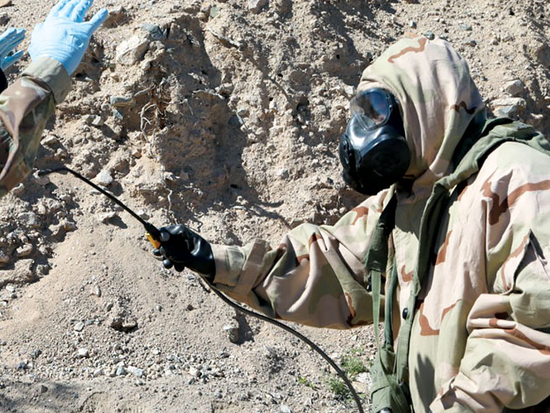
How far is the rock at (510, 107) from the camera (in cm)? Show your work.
Endpoints: (490, 105), (525, 107)
Actual size ≈ 32.0 cm
Size in pixels = sqrt((525 - 490)^2 + (107 - 105)^2) = 35 px
Focal length ≈ 890 px
Depth = focal length * actual size / size in pixels = 890 * 32.0 / 35 = 813.7 cm
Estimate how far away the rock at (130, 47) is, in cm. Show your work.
Endpoints: (115, 61), (149, 39)
Actual size ≈ 32.8 cm
Size in pixels = sqrt((149 - 115)^2 + (61 - 39)^2) = 40 px
Depth = focal length * actual size / size in pixels = 890 * 32.8 / 40 = 729.8 cm
